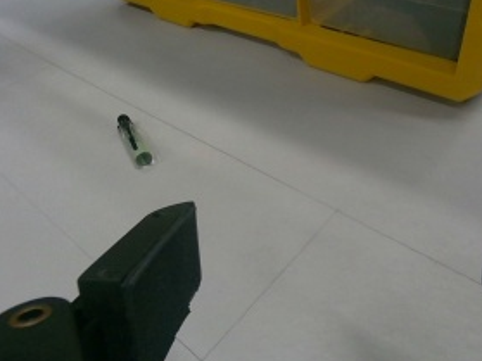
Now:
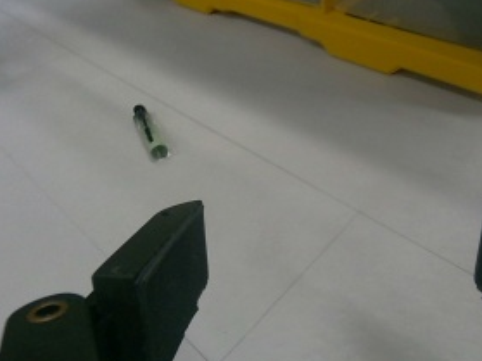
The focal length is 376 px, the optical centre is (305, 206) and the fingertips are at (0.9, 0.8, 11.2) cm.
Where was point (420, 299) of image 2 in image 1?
[402, 292]
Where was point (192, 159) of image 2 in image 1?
[177, 166]
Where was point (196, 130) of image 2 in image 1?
[179, 138]
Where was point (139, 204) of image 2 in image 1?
[124, 210]
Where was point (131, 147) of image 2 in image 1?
[116, 155]
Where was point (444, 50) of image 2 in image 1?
[414, 59]
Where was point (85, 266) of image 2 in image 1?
[71, 271]
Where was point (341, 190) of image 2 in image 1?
[320, 192]
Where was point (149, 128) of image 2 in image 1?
[133, 137]
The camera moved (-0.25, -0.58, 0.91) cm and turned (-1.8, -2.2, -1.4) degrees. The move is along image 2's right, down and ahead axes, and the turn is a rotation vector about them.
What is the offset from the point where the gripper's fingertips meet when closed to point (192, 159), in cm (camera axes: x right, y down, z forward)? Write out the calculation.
In image 1: (177, 166)
Lens distortion: small
With the camera's turn undone = (177, 166) rotated by (1.8, 2.2, 1.4) degrees = (194, 152)
Parallax in y = 152 − 159 = -7 px, too small to triangulate
Depth by eye ≈ 21.7 cm
Right of the camera = (x − centre x) × depth ÷ focal length = (192 − 305) × 21.7 ÷ 376 = -6.5 cm
Down from the camera = (y − centre y) × depth ÷ focal length = (159 − 206) × 21.7 ÷ 376 = -2.7 cm
Offset = (right, down, depth) − fingertips = (-6.5, -2.7, 21.7) − (0.9, 0.8, 11.2) = (-7.4, -3.5, 10.5) cm
Between the fingers? no
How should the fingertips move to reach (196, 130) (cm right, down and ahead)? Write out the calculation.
In image 1: (179, 138)
Lens distortion: small
With the camera's turn undone = (179, 138) rotated by (1.8, 2.2, 1.4) degrees = (196, 124)
Parallax in y = 124 − 130 = -6 px, too small to triangulate
Depth by eye ≈ 23.4 cm
Right of the camera = (x − centre x) × depth ÷ focal length = (196 − 305) × 23.4 ÷ 376 = -6.8 cm
Down from the camera = (y − centre y) × depth ÷ focal length = (130 − 206) × 23.4 ÷ 376 = -4.7 cm
Offset = (right, down, depth) − fingertips = (-6.8, -4.7, 23.4) − (0.9, 0.8, 11.2) = (-7.7, -5.5, 12.2) cm
Between the fingers? no
